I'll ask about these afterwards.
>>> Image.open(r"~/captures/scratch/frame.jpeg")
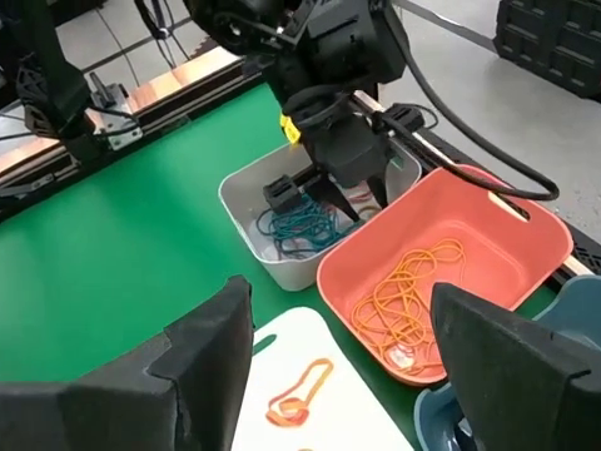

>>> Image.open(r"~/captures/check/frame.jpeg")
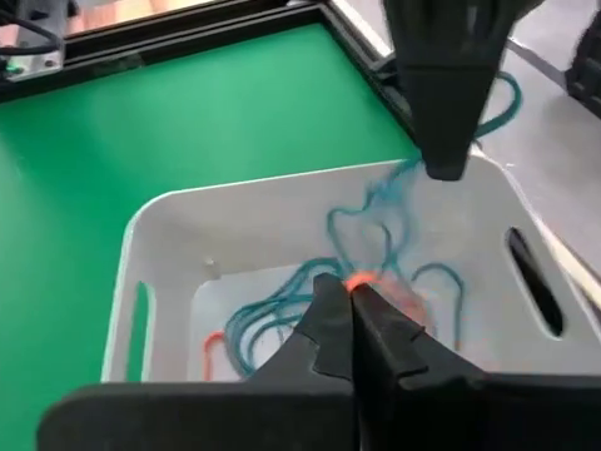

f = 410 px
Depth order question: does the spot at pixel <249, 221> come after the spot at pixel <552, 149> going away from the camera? no
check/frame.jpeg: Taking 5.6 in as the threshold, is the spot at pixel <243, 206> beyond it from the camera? yes
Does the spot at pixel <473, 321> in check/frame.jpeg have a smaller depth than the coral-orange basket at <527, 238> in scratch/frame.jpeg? yes
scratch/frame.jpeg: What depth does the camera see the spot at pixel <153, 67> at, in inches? ~88.4 in
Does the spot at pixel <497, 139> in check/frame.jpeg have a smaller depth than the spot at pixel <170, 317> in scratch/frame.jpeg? no
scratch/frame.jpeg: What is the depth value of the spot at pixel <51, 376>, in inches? ~17.8 in
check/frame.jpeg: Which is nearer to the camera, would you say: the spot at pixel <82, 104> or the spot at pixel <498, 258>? the spot at pixel <498, 258>
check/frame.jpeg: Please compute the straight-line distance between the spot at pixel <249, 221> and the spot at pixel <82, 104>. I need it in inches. ~10.8 in
